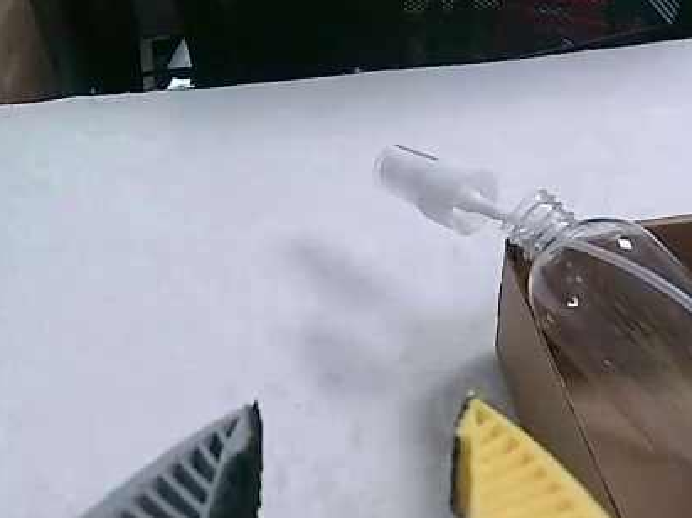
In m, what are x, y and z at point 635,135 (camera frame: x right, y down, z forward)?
(0.149, -0.064, 0.399)

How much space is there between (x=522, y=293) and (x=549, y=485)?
0.461ft

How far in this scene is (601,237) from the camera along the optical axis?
0.733 feet

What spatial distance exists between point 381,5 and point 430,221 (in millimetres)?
388

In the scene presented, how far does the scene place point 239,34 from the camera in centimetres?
70.3

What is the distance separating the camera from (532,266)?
0.24 metres

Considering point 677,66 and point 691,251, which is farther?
point 677,66

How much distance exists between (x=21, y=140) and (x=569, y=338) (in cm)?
34.7

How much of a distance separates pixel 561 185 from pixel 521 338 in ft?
0.46

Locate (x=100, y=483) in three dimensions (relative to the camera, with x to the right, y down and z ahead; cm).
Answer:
(-8.3, 7.6, 25.3)

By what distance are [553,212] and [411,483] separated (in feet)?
0.32

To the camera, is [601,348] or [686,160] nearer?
[601,348]

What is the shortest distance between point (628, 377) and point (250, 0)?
555 mm

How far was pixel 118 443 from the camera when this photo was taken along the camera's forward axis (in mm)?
265

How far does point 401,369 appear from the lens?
285 millimetres

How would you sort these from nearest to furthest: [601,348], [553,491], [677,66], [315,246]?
[553,491] → [601,348] → [315,246] → [677,66]

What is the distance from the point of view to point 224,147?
0.42m

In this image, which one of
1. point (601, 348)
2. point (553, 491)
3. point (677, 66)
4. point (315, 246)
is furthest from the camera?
point (677, 66)

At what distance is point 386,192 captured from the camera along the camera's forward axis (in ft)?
1.23

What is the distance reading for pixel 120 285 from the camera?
335 mm

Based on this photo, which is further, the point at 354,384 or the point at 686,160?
the point at 686,160

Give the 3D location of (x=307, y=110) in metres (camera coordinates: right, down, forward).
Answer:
(-0.023, -0.088, 0.449)

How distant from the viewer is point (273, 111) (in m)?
0.45
